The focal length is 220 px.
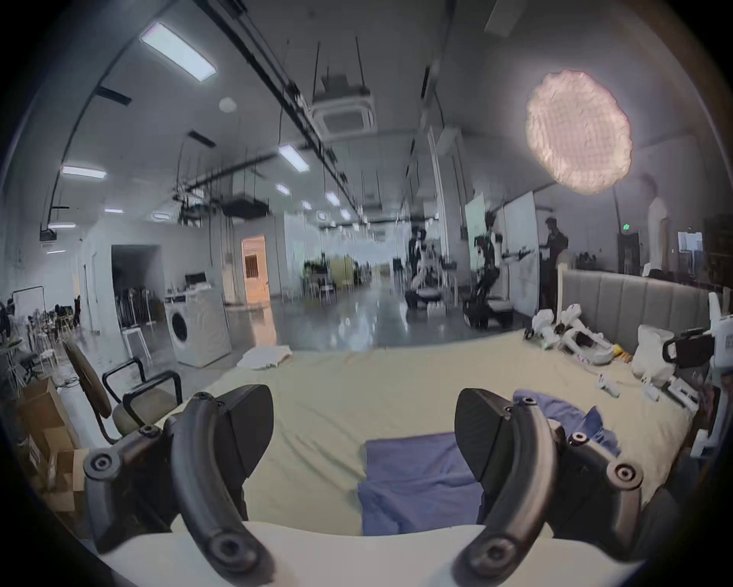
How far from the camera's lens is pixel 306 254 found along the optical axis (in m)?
7.516

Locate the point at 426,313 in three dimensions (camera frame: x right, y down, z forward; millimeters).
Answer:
(1086, 345, 3839)

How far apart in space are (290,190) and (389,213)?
148.78 inches

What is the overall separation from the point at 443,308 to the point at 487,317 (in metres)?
1.077

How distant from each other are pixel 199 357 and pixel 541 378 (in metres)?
2.822

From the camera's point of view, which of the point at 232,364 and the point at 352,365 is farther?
the point at 232,364

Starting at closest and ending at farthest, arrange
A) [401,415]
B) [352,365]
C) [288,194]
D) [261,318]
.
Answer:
[401,415], [352,365], [261,318], [288,194]

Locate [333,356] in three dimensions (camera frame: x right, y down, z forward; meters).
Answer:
(-0.174, 0.325, 1.088)

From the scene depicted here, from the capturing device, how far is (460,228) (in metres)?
5.675

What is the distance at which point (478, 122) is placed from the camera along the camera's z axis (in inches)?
180.37

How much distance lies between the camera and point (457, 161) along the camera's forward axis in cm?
538.9

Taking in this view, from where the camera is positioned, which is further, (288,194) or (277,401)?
(288,194)

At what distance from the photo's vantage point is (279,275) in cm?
685.0

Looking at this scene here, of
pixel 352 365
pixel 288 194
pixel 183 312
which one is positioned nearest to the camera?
pixel 352 365

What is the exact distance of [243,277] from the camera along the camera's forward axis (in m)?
6.814

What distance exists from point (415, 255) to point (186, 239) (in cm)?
715.4

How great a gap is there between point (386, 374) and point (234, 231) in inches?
324.29

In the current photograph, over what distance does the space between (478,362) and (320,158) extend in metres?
5.227

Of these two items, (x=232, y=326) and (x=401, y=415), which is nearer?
(x=401, y=415)

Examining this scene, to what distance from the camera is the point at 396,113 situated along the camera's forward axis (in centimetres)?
457.5

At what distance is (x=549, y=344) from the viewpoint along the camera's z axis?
31.25 inches

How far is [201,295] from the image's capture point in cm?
194.3

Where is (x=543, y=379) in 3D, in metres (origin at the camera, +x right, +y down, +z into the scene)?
(0.666, 0.320, 0.595)
